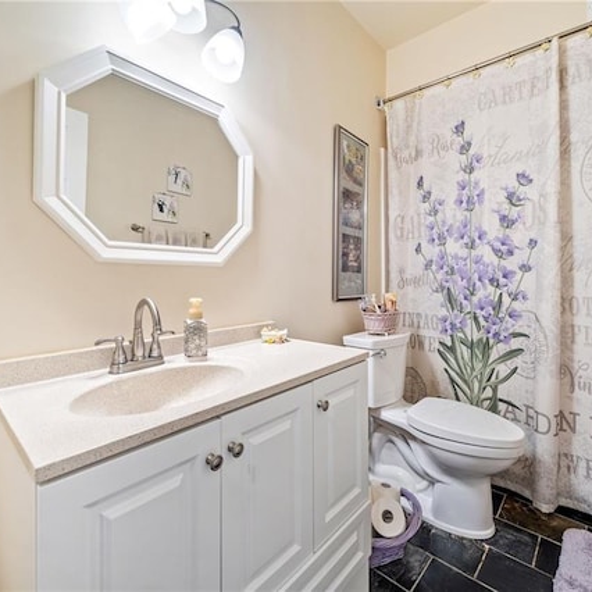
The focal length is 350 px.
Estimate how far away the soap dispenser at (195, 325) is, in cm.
111.4
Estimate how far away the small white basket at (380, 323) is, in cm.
180.4
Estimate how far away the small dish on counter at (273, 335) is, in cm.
137.2
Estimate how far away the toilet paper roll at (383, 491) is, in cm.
153.5
